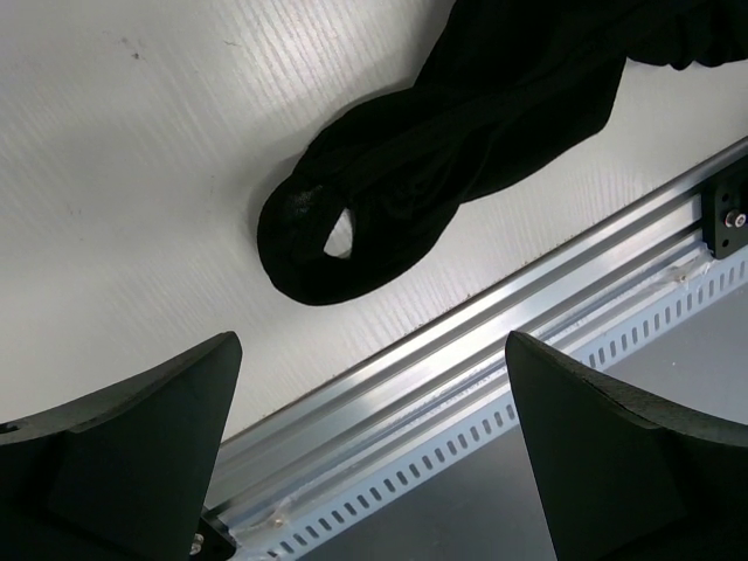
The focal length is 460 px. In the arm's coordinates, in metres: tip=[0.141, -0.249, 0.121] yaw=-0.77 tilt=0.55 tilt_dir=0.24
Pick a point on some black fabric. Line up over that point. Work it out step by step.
Black fabric: at (518, 81)
Where the gripper would land: (321, 257)
Offset right in the image ~ 0.086 m
Offset up in the image ~ 0.076 m
Image right, in the arm's axes = (cos(yaw), sin(yaw)) = (cos(-0.77), sin(-0.77)) = (0.718, -0.696)
Image up, in the arm's axes = (-sin(yaw), cos(yaw)) = (0.696, 0.718)
Move = offset right * image right + offset up * image up = 0.086 * (0.718, -0.696) + 0.076 * (0.696, 0.718) = (0.115, -0.005) m
Goal = tip + move = (0.141, -0.249) + (0.115, -0.005) = (0.256, -0.254) m
Distance to move = sqrt(0.115**2 + (-0.005)**2) = 0.115 m
Already lined up (within 0.02 m)? 0.115 >= 0.02, so no
